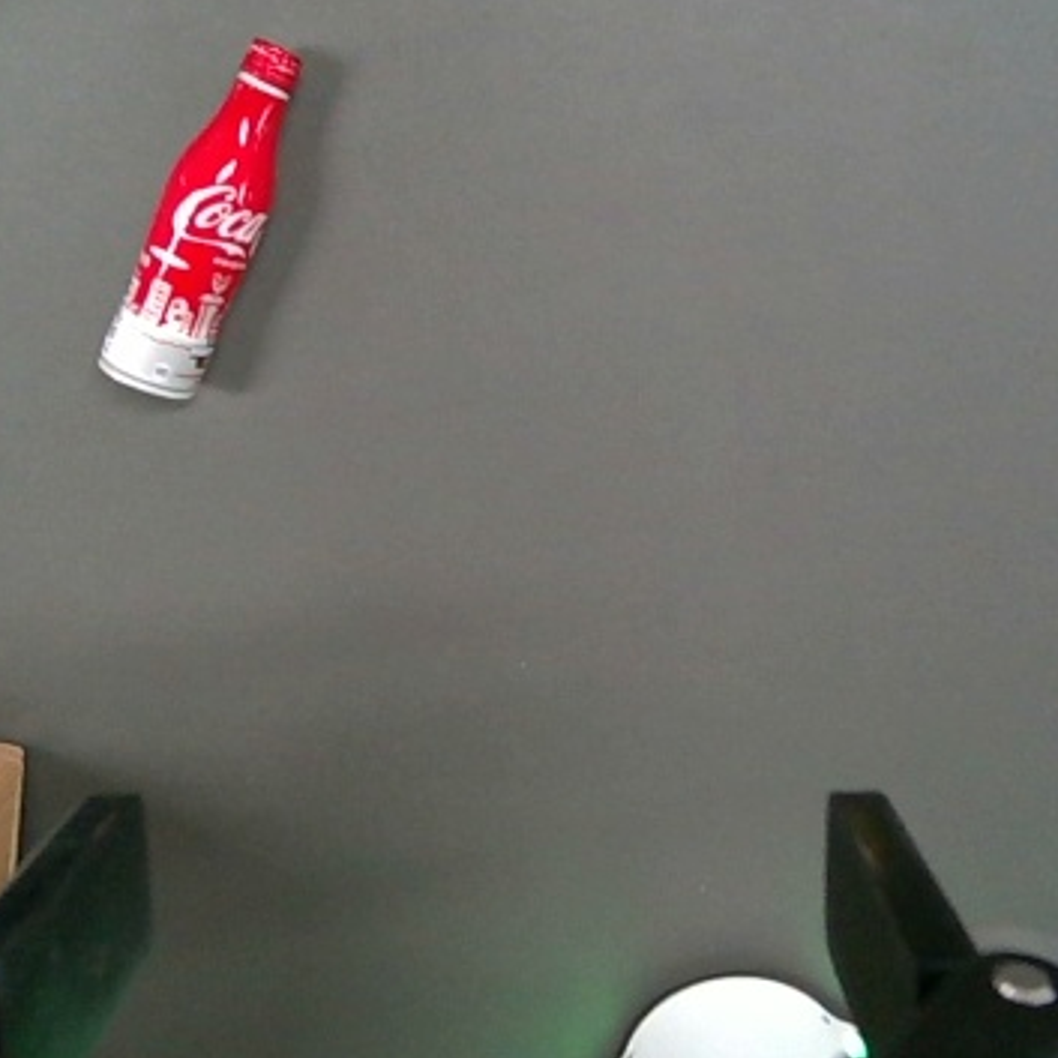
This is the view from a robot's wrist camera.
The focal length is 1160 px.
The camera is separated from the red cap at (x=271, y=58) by 0.569 metres.
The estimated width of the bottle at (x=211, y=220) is 0.049 metres.
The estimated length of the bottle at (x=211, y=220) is 0.188 metres.
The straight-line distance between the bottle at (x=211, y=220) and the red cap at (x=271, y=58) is 0.085 metres.
